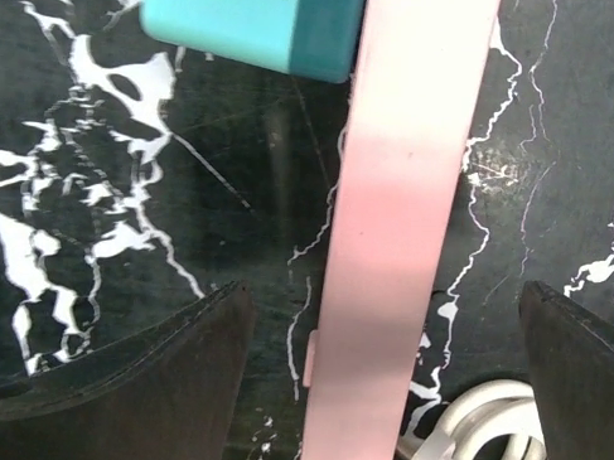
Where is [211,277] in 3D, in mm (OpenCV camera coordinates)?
(-31, 16, 191)

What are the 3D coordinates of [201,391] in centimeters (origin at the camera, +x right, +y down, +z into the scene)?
(-2.1, 3.2, 11.5)

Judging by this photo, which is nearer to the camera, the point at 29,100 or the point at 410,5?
the point at 410,5

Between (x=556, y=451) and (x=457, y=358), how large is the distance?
0.09m

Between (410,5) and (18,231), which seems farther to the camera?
(18,231)

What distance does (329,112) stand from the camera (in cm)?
16.4

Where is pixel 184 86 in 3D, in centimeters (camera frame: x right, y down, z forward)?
(-3.4, -4.1, 16.3)

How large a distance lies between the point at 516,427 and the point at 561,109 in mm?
118

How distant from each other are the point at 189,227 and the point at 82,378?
0.323 feet

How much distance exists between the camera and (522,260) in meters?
0.18

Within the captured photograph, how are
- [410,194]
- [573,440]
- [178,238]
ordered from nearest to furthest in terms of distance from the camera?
[573,440]
[410,194]
[178,238]

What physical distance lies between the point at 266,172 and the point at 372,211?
0.185 feet

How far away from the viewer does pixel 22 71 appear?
0.539 ft

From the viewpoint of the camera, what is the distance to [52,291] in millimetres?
196

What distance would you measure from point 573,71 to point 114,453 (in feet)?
0.50

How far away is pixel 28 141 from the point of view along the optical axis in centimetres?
17.3

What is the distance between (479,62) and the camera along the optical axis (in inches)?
4.38

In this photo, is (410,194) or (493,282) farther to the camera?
(493,282)

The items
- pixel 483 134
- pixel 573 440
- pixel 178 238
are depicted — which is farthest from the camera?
pixel 178 238

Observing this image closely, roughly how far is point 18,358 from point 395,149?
0.16 metres

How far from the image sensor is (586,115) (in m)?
0.16

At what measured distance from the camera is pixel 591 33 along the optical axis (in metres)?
0.15

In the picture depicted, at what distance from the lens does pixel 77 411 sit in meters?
0.07
